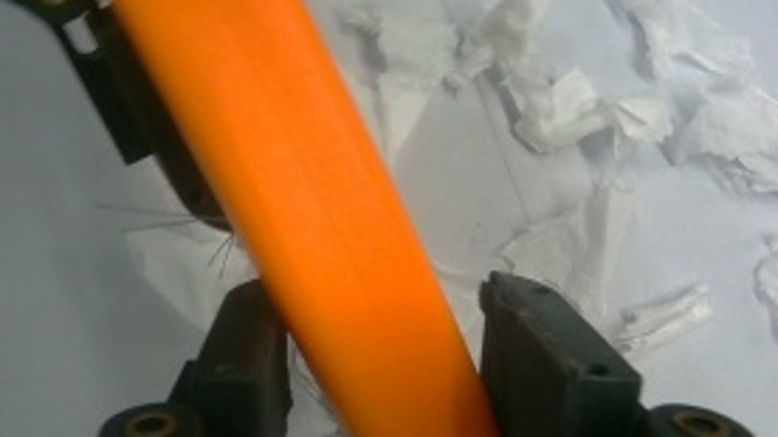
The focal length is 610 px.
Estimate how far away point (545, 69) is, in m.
0.23
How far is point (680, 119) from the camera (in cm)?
22.9
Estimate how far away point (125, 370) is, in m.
0.18
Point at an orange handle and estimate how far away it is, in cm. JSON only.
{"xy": [210, 4], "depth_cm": 8.0}
